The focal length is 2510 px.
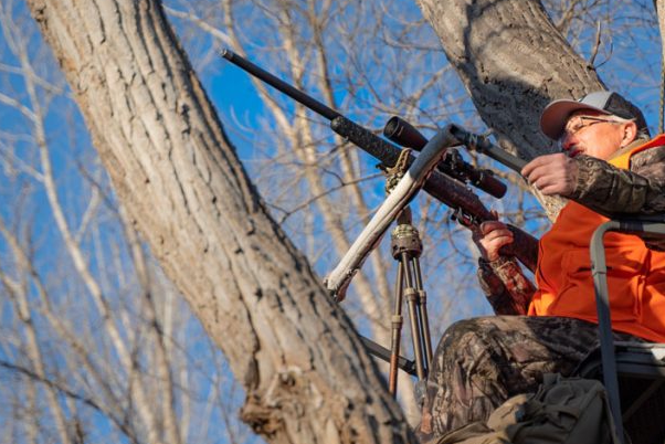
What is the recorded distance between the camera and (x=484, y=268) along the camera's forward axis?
7.71 metres

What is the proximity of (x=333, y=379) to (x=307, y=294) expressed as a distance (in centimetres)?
24

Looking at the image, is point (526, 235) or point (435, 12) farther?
point (435, 12)

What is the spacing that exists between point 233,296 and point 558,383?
5.12 feet

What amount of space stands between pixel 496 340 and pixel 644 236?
1.67 ft

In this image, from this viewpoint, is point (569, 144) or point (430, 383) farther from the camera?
point (569, 144)

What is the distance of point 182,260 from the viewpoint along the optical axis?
4404 mm

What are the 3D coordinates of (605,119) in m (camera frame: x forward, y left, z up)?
(7.44, -0.81, 0.30)

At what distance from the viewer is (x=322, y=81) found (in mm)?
17775

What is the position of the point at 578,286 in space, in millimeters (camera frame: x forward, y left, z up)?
(6779, -665, -175)

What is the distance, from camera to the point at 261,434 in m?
4.23

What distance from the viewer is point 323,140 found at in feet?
49.1

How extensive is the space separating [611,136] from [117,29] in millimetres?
2887

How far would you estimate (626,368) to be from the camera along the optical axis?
573 centimetres

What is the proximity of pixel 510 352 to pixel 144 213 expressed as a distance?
1.92 metres

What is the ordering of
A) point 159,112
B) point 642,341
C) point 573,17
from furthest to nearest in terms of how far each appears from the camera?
1. point 573,17
2. point 642,341
3. point 159,112

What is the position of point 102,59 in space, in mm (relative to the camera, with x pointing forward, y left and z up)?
(4698, 431, 305)

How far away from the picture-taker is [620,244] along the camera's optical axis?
264 inches

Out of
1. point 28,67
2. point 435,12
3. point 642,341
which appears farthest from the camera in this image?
point 28,67

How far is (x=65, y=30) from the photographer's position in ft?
15.7

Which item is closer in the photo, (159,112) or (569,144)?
(159,112)

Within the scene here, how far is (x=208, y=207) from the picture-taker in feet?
14.5

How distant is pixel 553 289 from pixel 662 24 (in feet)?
5.84
